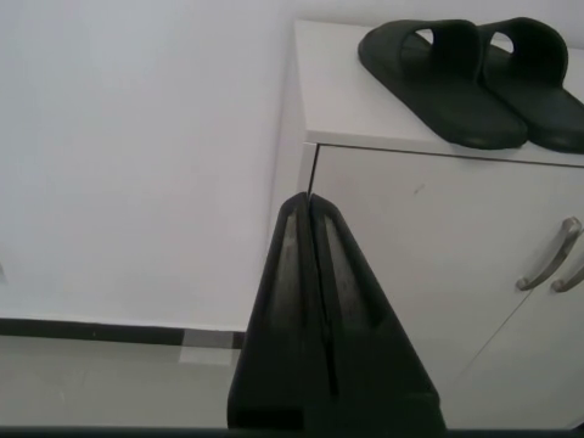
Operator: What distance separates point (447, 268) from the camera?
Robot: 13.5 inches
Operator: Work out how far point (580, 245) is from the camera's viewpoint.
Robot: 13.2 inches
Operator: For point (149, 403) and point (140, 93), which is farther from the camera?
Robot: Point (149, 403)
Operator: Answer this for the image: point (113, 296) closer to the camera than point (572, 190)?
Robot: No
Operator: Along the viewing direction, how far away is point (370, 72)?
Robot: 13.0 inches
Operator: How far is point (370, 72) from point (140, 93)?
Robot: 12.0 inches
